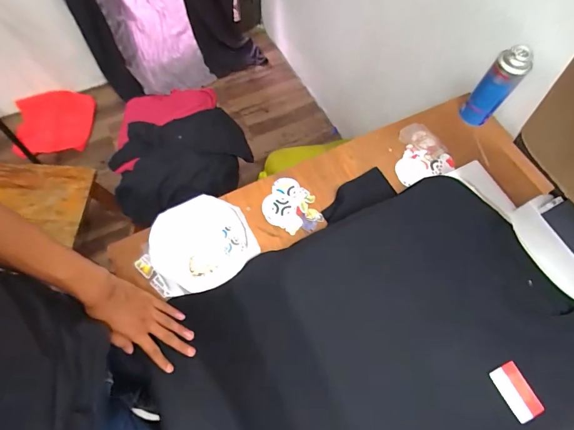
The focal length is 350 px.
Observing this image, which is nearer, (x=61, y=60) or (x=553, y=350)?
(x=553, y=350)

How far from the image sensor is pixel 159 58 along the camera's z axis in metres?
1.849

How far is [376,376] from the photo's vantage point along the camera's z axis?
0.515m

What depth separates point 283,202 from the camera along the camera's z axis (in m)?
0.727

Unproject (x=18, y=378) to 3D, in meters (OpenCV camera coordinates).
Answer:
(-0.239, 0.145, 0.310)

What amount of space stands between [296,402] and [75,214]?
2.770ft

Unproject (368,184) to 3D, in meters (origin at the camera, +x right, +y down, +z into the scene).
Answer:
(0.172, -0.064, 0.736)

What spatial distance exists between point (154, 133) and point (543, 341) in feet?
3.301

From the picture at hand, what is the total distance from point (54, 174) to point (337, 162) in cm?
83.9

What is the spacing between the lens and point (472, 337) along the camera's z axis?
1.724 ft

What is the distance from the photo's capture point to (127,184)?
1016 mm

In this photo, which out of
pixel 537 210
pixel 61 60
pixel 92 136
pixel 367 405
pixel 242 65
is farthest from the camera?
pixel 242 65

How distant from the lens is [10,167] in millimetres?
1039

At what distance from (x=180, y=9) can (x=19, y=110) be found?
942 mm

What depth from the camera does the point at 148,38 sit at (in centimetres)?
174.3

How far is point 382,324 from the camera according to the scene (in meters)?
0.534

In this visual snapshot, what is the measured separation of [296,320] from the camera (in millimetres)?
550

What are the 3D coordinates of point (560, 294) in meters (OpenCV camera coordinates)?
(0.431, 0.125, 0.550)

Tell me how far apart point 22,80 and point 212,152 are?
4.213ft

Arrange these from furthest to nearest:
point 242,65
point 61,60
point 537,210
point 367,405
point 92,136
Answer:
point 242,65 > point 92,136 > point 61,60 > point 537,210 > point 367,405

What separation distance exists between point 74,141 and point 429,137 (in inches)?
69.76

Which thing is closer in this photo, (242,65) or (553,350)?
(553,350)

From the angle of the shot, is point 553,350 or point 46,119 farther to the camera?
point 46,119
